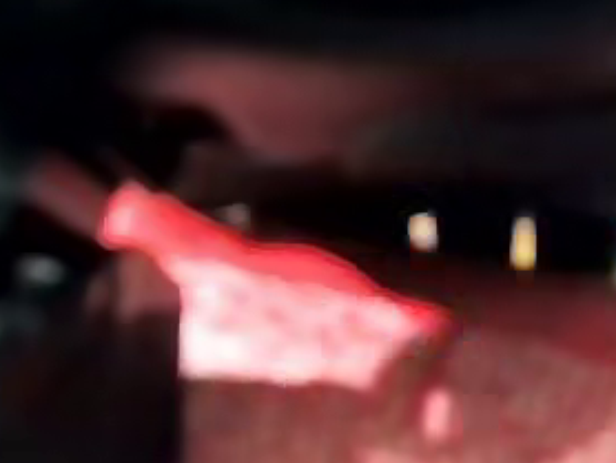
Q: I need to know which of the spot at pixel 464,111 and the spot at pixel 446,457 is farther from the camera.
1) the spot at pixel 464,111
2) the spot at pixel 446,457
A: 2) the spot at pixel 446,457
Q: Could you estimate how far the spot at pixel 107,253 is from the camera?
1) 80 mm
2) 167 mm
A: 1) 80 mm
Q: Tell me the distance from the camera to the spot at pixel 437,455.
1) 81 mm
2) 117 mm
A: 1) 81 mm
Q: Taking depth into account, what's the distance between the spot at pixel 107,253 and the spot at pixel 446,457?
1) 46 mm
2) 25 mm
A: 1) 46 mm
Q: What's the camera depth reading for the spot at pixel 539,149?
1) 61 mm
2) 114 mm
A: 1) 61 mm
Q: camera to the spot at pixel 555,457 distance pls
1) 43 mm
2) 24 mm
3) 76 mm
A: 3) 76 mm
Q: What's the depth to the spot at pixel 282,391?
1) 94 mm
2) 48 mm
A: 1) 94 mm
